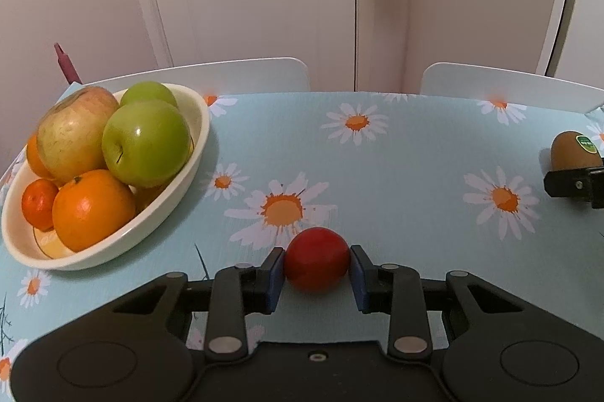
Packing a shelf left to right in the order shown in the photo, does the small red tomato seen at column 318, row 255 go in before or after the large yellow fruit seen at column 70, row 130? after
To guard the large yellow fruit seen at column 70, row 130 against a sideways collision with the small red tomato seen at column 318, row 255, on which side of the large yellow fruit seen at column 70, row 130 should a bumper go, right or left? right
